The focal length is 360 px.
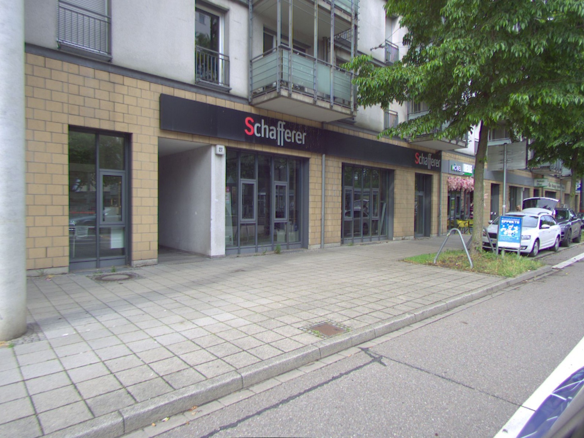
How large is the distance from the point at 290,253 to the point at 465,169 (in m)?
13.8

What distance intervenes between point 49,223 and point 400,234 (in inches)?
520

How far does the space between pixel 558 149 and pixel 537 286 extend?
19.4 m

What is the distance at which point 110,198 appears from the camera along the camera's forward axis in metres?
9.75

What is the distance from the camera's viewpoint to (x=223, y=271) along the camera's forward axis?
7.84m

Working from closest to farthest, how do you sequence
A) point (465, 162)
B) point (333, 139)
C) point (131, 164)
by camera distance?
1. point (131, 164)
2. point (333, 139)
3. point (465, 162)

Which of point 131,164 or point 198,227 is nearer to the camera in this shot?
point 131,164

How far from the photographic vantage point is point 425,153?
1704 centimetres

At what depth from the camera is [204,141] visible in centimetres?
927

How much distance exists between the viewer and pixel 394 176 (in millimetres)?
15919

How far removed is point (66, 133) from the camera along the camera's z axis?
7.39m

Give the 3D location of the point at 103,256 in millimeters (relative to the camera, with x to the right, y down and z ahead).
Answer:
(-4284, 828, 8016)

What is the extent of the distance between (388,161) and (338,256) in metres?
6.21

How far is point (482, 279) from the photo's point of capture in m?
7.78

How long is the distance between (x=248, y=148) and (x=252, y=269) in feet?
12.1

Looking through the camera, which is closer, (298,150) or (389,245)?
(298,150)

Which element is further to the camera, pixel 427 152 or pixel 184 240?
pixel 427 152

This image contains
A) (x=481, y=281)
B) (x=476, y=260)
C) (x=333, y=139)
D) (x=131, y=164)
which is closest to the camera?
(x=481, y=281)

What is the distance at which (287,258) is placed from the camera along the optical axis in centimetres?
992

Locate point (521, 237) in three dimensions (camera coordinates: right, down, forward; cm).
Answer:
(781, 59, 1289)

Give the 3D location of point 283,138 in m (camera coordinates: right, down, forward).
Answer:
(-0.27, -2.36, 10.97)

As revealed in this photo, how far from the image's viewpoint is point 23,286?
6.01 metres

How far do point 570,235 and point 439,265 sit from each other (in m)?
10.6
